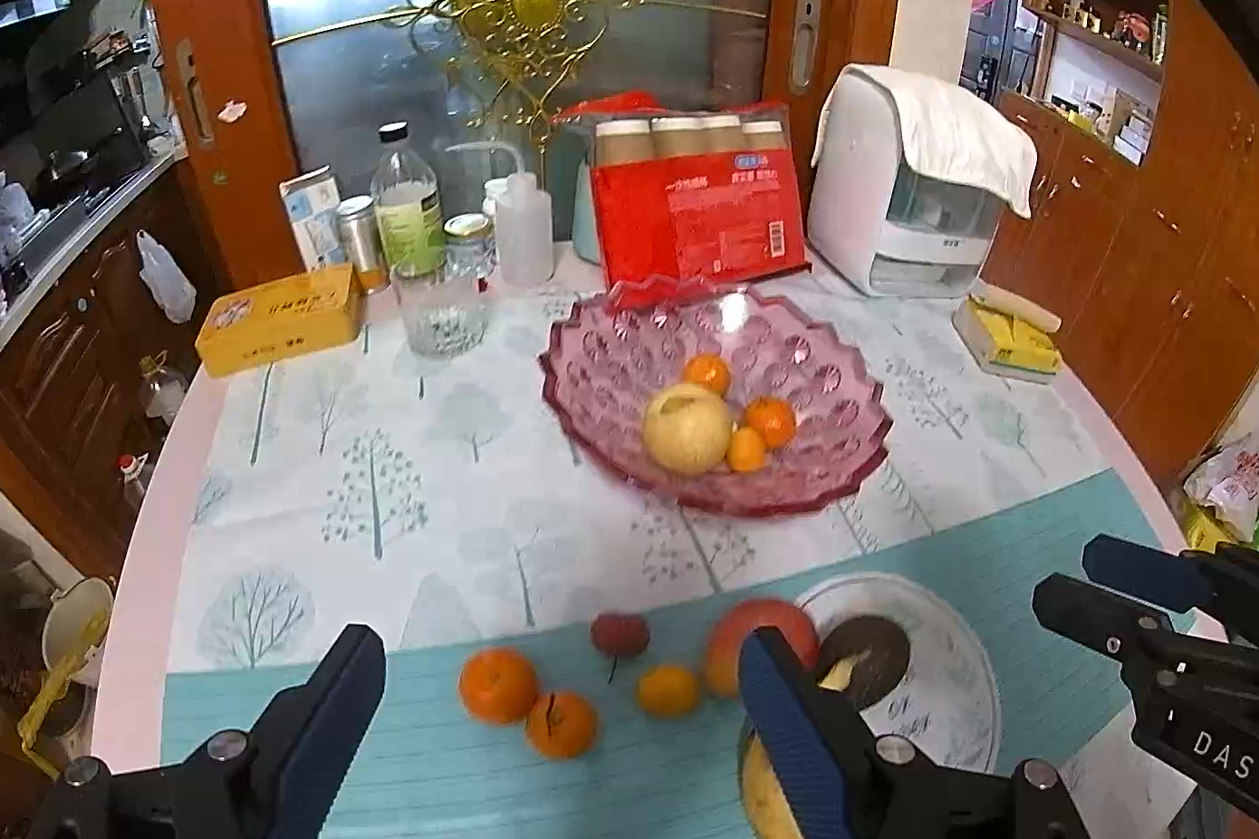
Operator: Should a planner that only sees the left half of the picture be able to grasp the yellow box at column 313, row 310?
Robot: yes
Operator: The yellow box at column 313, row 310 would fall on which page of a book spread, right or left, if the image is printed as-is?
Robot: left
